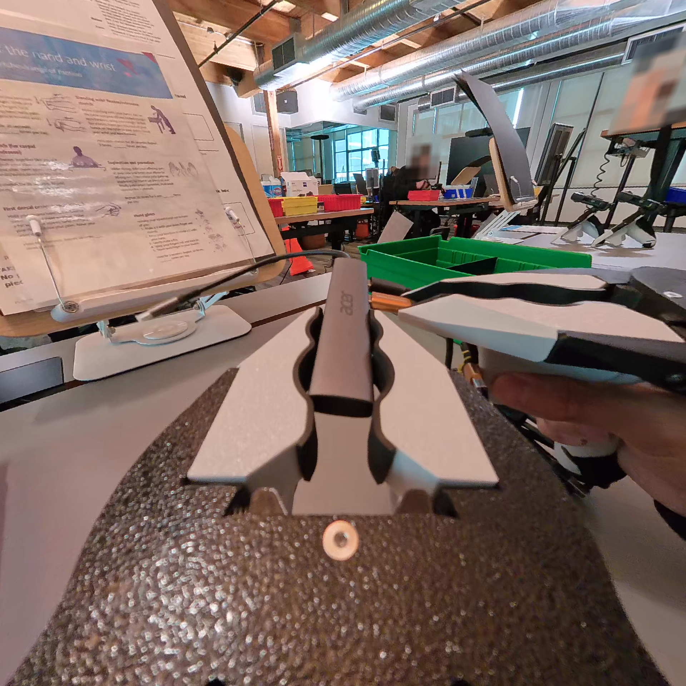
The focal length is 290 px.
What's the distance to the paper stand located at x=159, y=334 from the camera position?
It's 43.5 centimetres away.
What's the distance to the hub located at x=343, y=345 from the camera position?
It's 11.0 centimetres away.
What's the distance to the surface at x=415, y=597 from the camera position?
It's 4.3 centimetres away.
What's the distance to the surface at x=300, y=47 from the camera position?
It's 424.8 centimetres away.
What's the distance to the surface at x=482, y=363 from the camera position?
It's 14.3 centimetres away.
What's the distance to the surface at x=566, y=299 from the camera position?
It's 14.2 centimetres away.
